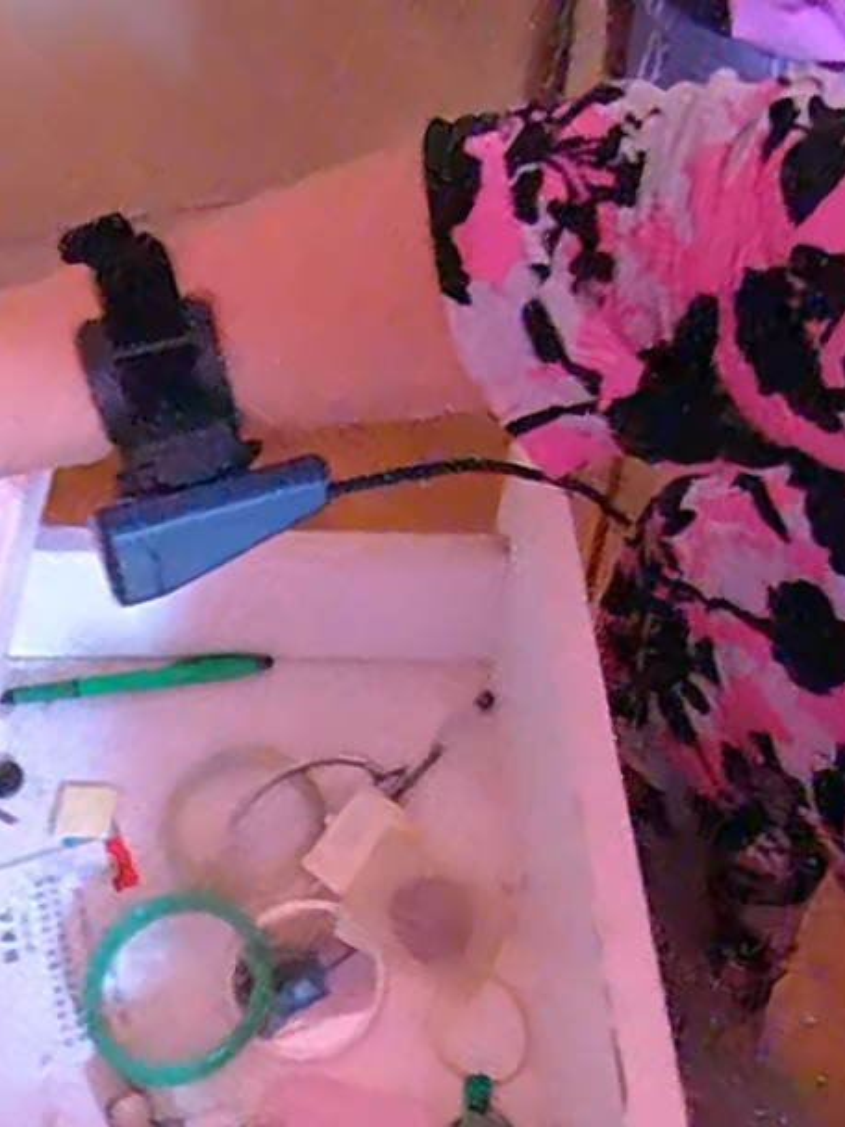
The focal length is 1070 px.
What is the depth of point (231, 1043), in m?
0.438
